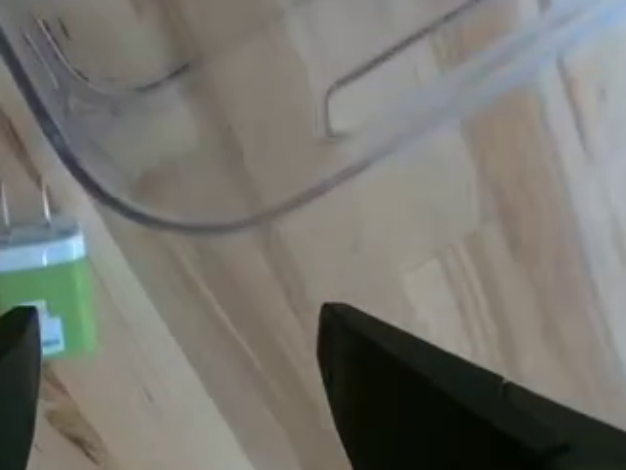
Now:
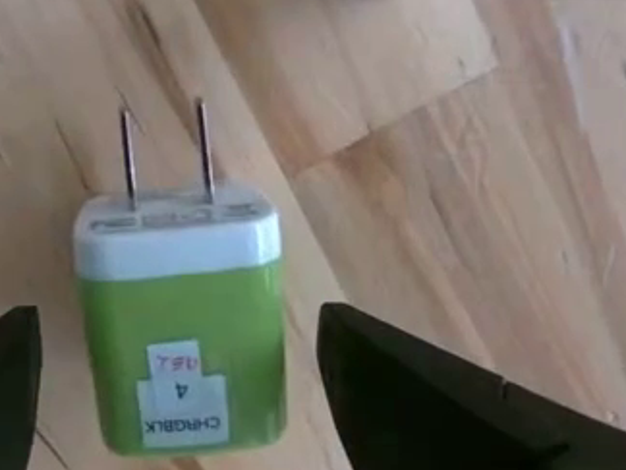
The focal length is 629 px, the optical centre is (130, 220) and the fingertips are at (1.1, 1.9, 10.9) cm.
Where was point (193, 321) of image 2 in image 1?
[43, 290]
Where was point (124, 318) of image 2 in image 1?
[6, 291]
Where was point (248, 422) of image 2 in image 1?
[74, 340]
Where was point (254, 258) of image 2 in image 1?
[72, 257]
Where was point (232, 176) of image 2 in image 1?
[61, 211]
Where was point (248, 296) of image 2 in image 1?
[70, 277]
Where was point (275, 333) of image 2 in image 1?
[85, 295]
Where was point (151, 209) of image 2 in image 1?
[18, 232]
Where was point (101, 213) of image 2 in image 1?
out of view
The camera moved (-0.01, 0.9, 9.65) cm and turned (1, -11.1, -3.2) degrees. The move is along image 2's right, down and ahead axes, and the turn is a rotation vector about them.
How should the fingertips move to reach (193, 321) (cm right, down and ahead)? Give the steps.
Match in image 1: (43, 290)
Lens distortion: small
With the camera's turn undone = (43, 290) rotated by (-1, 11.1, 3.2) degrees = (161, 299)
Shift in x = 161 - 193 = -32 px
Pixels from centre = 161 - 130 = 31 px
Depth = (focal length * move right - pixels from centre * move ahead) / shift = (629 * (-0.01) - 31 * 9.65) / (-32) = (-6.29 - 299.15) / (-32) = -305.44 / (-32) = 9.5 cm
Right of the camera = (x - centre x) * depth / focal length = (193 - 130) * 9.5 / 629 = 1.0 cm
Down from the camera = (y - centre y) * depth / focal length = (321 - 220) * 9.5 / 629 = 1.5 cm
From the fingertips = (right, down, depth) - fingertips = (1.0, 1.5, 9.5) - (1.1, 1.9, 10.9) = (-0.1, -0.4, -1.4) cm
Would closing now pinch that exact spot? yes
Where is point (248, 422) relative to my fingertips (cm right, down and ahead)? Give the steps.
Match in image 1: (74, 340)
Lens distortion: small
With the camera's turn undone = (74, 340) rotated by (-1, 11.1, 3.2) degrees = (189, 352)
Shift in y = 352 - 422 = -70 px
Pixels from centre = 352 - 220 = 132 px
Depth = (focal length * move down - pixels from centre * move ahead) / shift = (629 * 0.9 - 132 * 9.65) / (-70) = (566.1 - 1273.8) / (-70) = -707.7 / (-70) = 10.1 cm
Right of the camera = (x - centre x) * depth / focal length = (248 - 130) * 10.1 / 629 = 1.9 cm
Down from the camera = (y - centre y) * depth / focal length = (422 - 220) * 10.1 / 629 = 3.2 cm
From the fingertips = (right, down, depth) - fingertips = (1.9, 3.2, 10.1) - (1.1, 1.9, 10.9) = (0.8, 1.3, -0.8) cm
Would closing now pinch that exact spot? maybe
